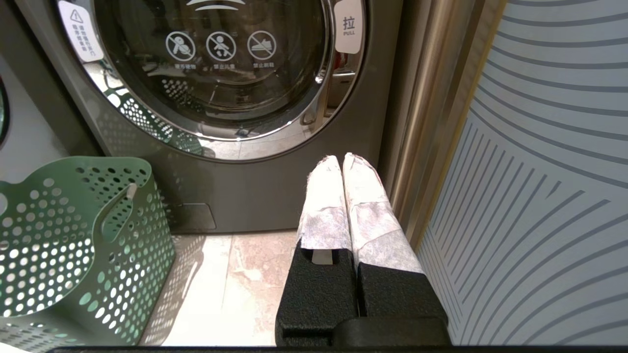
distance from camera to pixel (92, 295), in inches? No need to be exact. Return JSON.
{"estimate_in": 21}

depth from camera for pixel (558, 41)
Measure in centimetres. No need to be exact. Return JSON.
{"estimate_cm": 21}

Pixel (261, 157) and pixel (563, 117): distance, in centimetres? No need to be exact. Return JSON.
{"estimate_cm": 60}

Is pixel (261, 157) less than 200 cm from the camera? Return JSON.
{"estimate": true}

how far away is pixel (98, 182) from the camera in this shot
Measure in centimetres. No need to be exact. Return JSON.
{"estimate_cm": 79}

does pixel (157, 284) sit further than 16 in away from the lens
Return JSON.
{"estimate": true}

